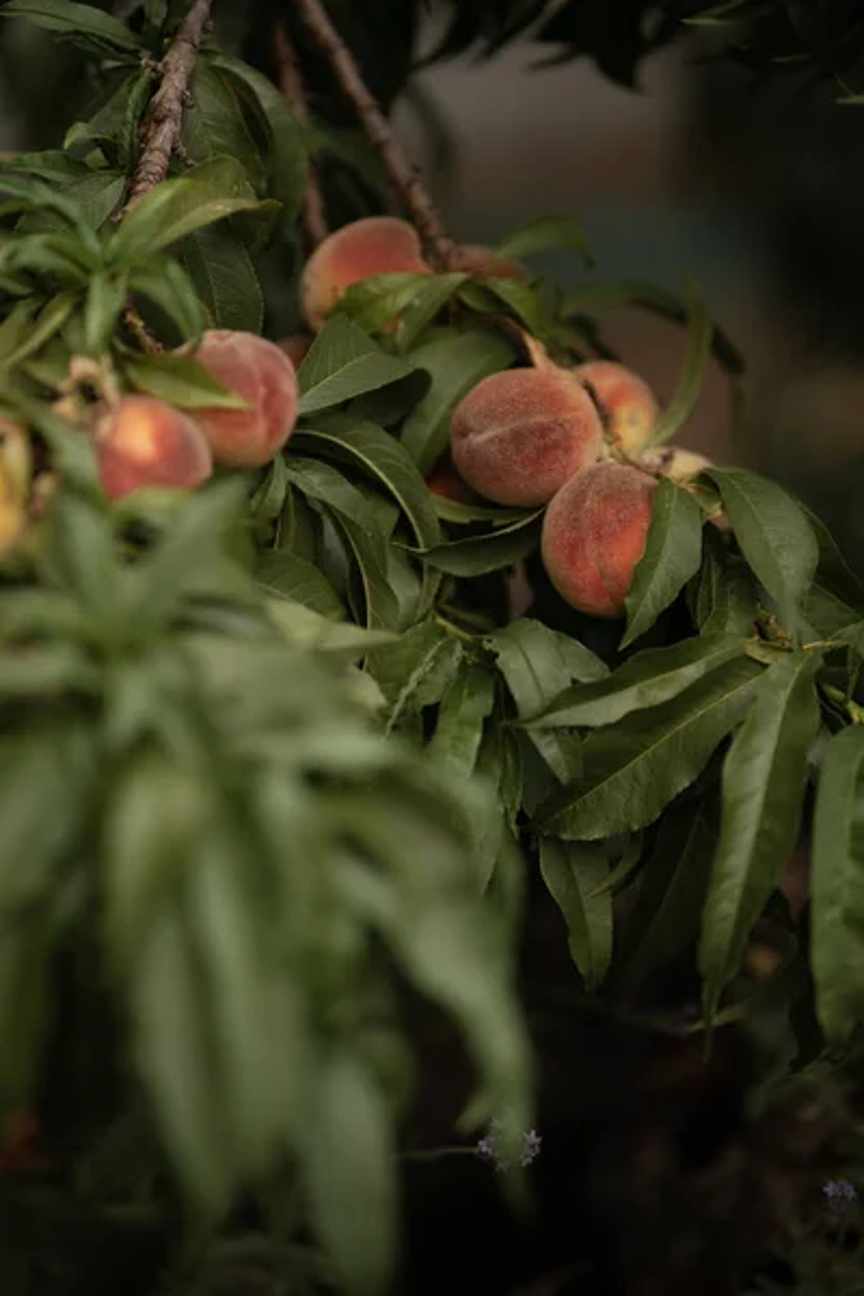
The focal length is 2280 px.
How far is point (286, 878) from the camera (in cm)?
62.7
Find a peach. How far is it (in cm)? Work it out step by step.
Pixel: (597, 536)
Endpoints: (579, 610), (616, 463)
Size in the image = √((616 − 579)² + (610 − 463)²) = 152 px
True size ≈ 5.9 cm
Depth = focal length × true size ÷ size in the image = 2280 × 5.9 ÷ 152 = 88.5 cm
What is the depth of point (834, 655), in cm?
88.2
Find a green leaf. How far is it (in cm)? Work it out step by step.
Pixel: (757, 813)
Endpoints: (709, 1016), (800, 653)
Size in the image = √((800 − 709)² + (1016 − 653)²) = 374 px
True size ≈ 13.2 cm
Depth = focal length × true size ÷ size in the image = 2280 × 13.2 ÷ 374 = 80.5 cm
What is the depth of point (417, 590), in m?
0.91
